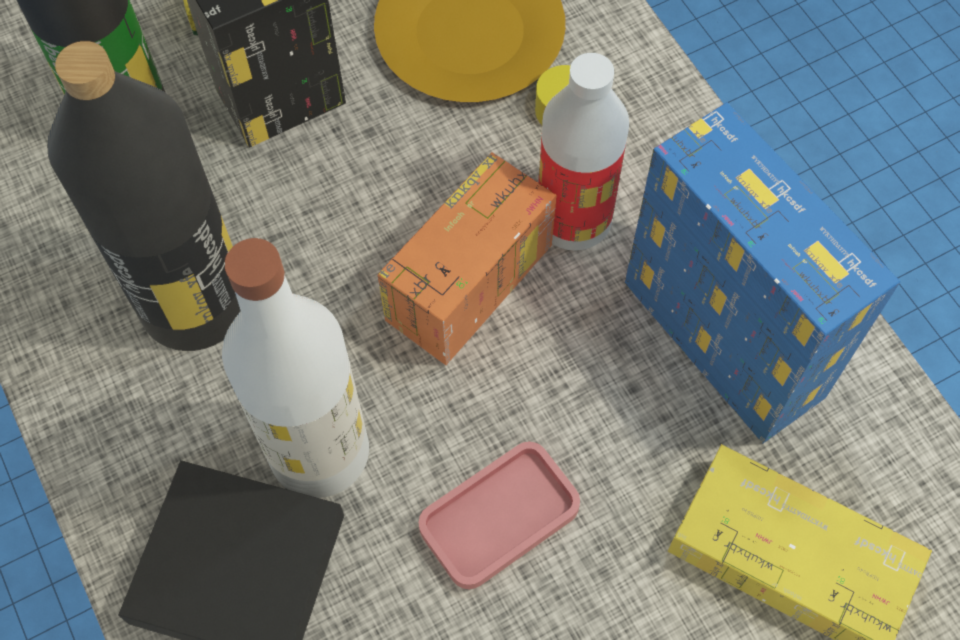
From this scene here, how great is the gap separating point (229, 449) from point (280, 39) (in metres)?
0.317

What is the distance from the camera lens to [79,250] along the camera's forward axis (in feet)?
3.402

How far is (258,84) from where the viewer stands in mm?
1014

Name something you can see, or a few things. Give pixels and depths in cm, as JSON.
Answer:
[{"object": "tray", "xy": [499, 515], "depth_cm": 93.7}]

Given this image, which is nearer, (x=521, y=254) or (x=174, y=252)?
(x=174, y=252)

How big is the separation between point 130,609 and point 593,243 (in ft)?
1.475

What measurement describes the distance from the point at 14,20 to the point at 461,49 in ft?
1.314

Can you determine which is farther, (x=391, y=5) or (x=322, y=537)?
(x=391, y=5)

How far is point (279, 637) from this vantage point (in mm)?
872

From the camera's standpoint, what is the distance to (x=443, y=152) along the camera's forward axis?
1076 mm

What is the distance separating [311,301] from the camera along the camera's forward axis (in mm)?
791

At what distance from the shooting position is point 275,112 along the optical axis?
1.056 meters

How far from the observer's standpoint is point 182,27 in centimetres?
113.3

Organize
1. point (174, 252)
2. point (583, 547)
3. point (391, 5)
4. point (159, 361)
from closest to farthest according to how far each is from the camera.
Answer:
point (174, 252)
point (583, 547)
point (159, 361)
point (391, 5)

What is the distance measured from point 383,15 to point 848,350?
50.7 centimetres

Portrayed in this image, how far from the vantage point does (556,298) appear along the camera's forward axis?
1.016 metres

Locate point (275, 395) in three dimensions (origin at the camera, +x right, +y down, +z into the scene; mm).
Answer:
(-124, 46, 773)

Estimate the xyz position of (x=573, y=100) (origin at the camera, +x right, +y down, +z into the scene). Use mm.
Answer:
(65, -153, 886)
